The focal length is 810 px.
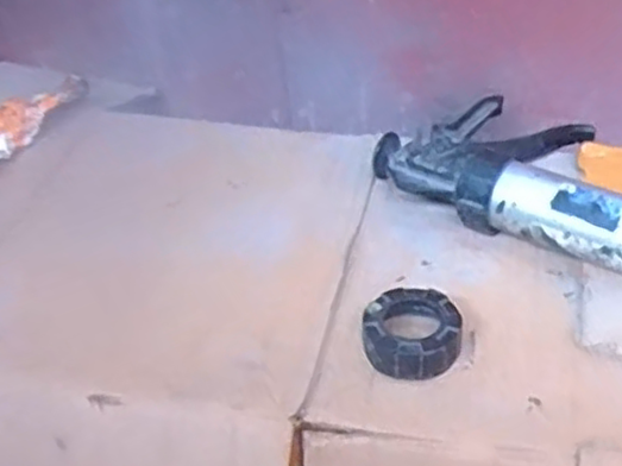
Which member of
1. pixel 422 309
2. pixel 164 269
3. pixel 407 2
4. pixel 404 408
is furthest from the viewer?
pixel 407 2

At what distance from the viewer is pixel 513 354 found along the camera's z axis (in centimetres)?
53.2

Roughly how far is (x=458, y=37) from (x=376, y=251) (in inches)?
10.89

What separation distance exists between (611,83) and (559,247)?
249 mm

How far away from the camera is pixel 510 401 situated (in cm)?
49.9

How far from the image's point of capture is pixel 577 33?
748 mm

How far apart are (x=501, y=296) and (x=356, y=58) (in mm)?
347

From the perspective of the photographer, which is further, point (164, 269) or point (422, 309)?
point (164, 269)

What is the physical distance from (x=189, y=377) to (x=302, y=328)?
0.082 metres

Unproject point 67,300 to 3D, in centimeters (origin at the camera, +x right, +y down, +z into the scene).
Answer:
(-17.1, 5.0, 60.1)

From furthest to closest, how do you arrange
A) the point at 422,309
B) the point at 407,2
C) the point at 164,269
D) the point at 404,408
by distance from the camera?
the point at 407,2 → the point at 164,269 → the point at 422,309 → the point at 404,408

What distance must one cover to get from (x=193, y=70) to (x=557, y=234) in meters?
0.461

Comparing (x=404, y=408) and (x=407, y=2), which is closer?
(x=404, y=408)

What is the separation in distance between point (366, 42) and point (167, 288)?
13.82 inches

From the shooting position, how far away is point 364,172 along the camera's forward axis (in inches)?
27.39

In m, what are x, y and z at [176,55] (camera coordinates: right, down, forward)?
(-0.133, -0.179, 0.886)

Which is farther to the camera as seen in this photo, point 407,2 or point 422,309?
point 407,2

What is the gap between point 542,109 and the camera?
2.621 ft

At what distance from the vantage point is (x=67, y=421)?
0.530 m

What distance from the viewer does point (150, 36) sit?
882 mm

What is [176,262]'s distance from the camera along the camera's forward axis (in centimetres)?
62.9

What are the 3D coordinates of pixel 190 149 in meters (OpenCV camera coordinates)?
(-0.101, -0.070, 0.742)

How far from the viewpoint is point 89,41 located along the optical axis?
2.932 feet
